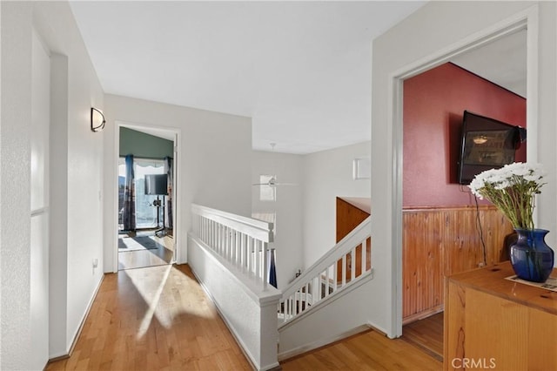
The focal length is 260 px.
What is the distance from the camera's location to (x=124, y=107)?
11.3ft

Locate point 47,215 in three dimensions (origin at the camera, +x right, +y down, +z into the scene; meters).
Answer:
(-1.41, 0.18, 1.62)

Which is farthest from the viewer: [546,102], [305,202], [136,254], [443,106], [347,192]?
[305,202]

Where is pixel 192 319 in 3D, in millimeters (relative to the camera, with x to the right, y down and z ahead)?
(-705, 1099, 2178)

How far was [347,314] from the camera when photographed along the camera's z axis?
2357mm

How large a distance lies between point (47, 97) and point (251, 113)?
285cm

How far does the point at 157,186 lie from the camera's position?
6113 mm

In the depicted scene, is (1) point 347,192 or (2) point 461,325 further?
(1) point 347,192

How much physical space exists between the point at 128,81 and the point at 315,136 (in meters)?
3.78

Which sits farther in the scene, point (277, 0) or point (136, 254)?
point (136, 254)

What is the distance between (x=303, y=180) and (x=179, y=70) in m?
6.24

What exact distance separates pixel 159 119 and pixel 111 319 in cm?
253

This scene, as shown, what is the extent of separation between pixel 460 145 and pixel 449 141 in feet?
0.45

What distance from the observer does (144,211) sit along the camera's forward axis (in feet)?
22.0

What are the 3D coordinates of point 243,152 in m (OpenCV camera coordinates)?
(-0.58, -0.53, 4.32)

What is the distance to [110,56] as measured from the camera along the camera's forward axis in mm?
2439

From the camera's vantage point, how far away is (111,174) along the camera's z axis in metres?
3.36

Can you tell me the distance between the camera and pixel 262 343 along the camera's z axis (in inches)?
63.4

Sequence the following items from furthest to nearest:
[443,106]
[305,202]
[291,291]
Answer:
[305,202]
[291,291]
[443,106]

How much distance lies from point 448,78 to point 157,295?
11.4ft

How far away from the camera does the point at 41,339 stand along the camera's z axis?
1516mm

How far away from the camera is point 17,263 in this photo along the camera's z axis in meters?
0.93

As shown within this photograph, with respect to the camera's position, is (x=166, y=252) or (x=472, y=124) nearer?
(x=472, y=124)
